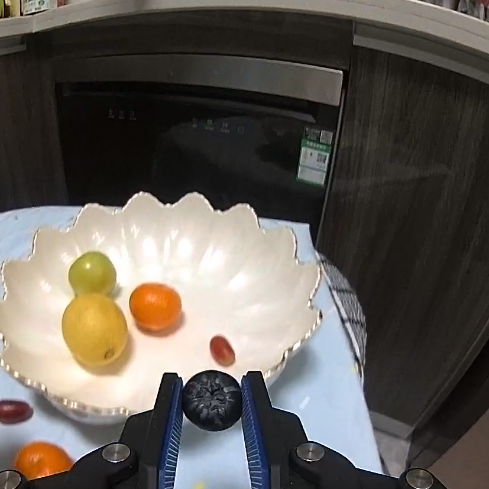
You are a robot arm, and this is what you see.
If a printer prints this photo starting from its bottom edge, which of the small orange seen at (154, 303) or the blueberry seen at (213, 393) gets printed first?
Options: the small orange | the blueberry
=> the blueberry
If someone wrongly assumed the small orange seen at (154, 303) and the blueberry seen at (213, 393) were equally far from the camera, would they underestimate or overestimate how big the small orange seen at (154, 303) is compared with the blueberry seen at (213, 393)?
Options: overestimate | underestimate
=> underestimate
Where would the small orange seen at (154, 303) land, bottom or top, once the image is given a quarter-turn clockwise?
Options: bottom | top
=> top
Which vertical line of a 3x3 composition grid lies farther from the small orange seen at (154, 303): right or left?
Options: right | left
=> right
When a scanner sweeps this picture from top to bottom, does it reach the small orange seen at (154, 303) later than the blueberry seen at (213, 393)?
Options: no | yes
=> no
